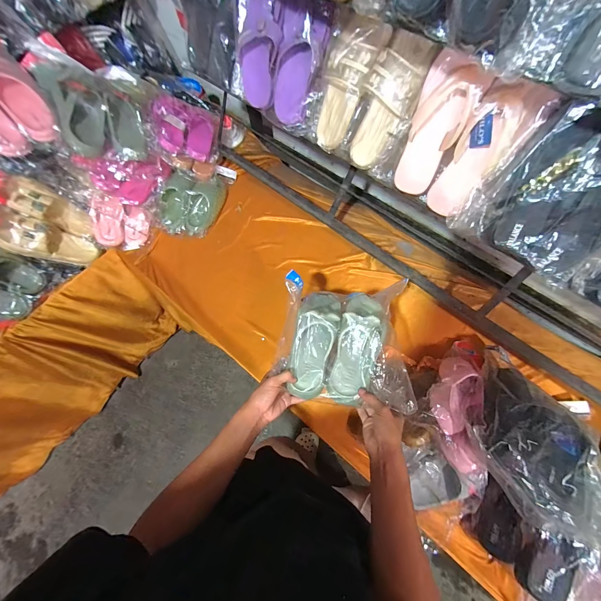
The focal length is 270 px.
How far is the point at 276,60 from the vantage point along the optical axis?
23.01 inches

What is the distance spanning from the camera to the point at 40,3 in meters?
0.826

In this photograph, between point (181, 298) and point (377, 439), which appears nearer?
point (377, 439)

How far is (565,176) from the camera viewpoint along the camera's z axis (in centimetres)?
39.8

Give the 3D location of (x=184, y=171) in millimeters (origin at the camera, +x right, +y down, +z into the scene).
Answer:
(-394, -440, 937)

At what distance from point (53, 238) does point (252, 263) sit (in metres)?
0.610

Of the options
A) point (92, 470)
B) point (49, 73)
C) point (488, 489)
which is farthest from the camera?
point (92, 470)

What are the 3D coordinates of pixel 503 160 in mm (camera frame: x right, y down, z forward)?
(318, -218, 429)

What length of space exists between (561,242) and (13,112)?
4.288ft

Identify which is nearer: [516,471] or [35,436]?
[516,471]

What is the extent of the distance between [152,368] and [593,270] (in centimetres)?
168.0

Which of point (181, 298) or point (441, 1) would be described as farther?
point (181, 298)

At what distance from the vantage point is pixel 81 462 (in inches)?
52.26

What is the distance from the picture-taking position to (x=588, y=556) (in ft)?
1.633

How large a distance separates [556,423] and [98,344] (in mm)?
1485

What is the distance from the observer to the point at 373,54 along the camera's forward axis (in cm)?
47.3

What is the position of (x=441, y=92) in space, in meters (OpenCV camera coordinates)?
(0.222, -0.327, 0.433)

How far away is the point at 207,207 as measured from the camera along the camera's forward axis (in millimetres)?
951

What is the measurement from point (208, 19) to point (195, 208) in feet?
1.574

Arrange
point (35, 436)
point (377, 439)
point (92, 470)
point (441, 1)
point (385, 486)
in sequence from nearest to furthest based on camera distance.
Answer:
point (441, 1) < point (385, 486) < point (377, 439) < point (35, 436) < point (92, 470)

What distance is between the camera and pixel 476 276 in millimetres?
861

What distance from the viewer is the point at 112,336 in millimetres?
1182

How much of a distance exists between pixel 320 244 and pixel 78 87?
0.824 meters
